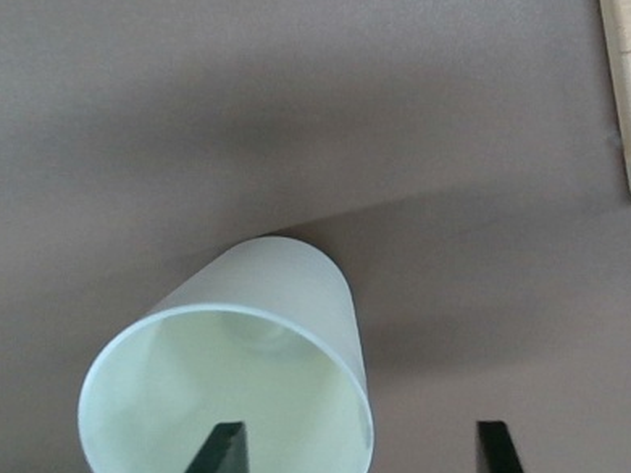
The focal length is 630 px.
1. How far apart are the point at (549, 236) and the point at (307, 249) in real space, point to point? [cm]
8.9cm
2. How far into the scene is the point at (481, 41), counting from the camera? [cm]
20.4cm
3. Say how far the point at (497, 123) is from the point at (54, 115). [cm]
15.5cm
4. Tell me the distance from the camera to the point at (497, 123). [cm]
21.2cm
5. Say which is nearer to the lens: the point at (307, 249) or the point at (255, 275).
The point at (255, 275)
